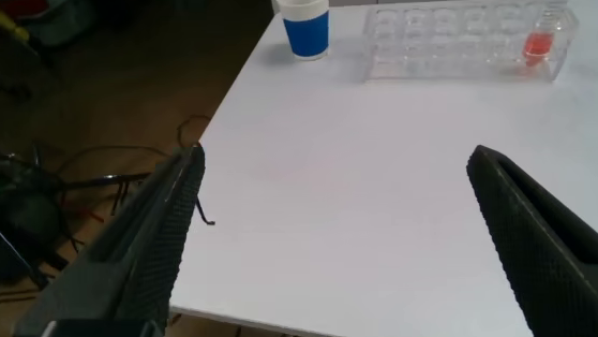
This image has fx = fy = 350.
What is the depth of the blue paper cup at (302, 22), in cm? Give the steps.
Real span: about 6.4 cm
Opposite edges: (284, 22), (328, 22)
Span in the image = 328 - 284 = 44 px
Depth = focal length * real span / span in the image = 350 * 6.4 / 44 = 50.9 cm
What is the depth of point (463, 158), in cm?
36.9
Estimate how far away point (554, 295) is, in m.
0.076
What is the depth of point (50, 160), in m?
1.783
